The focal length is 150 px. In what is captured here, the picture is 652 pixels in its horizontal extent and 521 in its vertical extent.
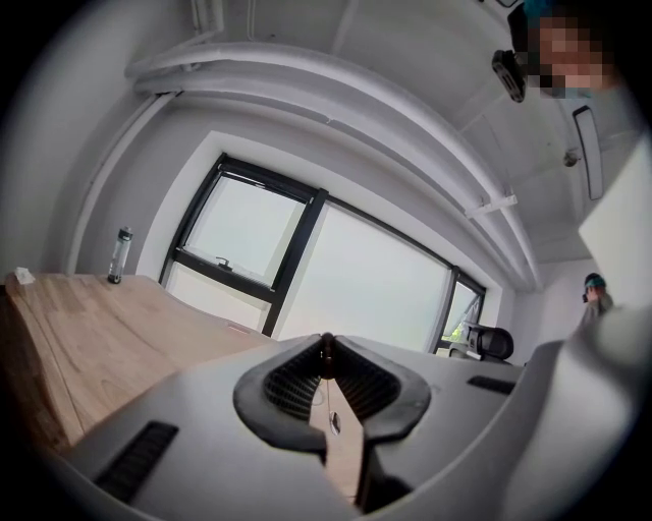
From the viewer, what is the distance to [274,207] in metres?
1.15

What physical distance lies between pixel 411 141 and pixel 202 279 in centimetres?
167.3

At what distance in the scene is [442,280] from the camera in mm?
1495

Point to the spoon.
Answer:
[333,419]

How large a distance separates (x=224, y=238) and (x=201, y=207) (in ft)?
1.09

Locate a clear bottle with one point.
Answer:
(118, 253)

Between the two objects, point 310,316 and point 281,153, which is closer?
point 281,153

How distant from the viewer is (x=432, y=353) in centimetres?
129.5

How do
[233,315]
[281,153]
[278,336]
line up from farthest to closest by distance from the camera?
[278,336]
[233,315]
[281,153]

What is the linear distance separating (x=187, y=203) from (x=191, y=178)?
0.18 m

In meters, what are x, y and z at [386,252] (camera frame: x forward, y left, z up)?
(1.357, -0.562, 0.065)

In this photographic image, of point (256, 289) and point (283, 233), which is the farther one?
point (283, 233)

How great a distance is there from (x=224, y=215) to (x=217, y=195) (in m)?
0.19

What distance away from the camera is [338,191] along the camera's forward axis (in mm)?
1128

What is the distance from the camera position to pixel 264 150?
89.1cm

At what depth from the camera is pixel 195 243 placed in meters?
0.99

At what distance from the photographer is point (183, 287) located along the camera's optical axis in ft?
3.07

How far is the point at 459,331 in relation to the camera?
164.4cm

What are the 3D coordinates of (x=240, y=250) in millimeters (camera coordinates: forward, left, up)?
(1084, 641, 69)
